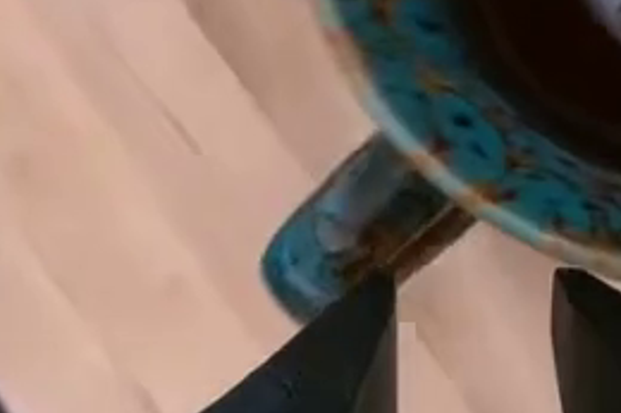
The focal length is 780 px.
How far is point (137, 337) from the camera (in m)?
0.245
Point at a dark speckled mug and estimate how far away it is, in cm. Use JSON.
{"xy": [502, 185], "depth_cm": 9.0}
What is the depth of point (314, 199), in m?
0.109
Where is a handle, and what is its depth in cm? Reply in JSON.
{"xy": [376, 223], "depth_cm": 10.4}
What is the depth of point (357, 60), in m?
0.090
